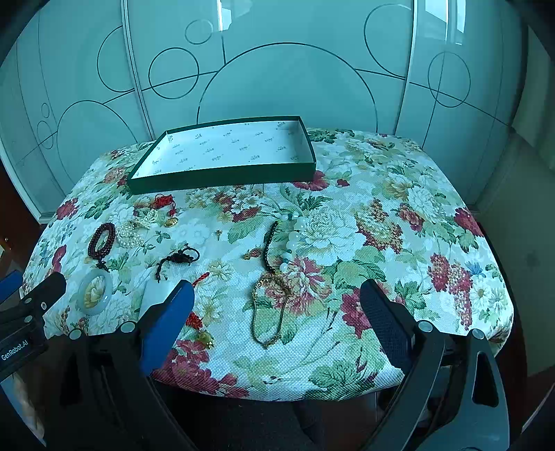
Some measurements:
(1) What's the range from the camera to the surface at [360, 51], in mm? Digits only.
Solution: 357
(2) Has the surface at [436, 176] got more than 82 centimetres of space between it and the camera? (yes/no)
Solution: No.
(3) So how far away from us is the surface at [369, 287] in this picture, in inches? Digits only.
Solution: 3.9
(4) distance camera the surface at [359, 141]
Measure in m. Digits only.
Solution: 0.436
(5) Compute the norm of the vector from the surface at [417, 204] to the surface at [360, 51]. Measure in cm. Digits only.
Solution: 38.4
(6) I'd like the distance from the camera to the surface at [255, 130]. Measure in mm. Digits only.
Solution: 462
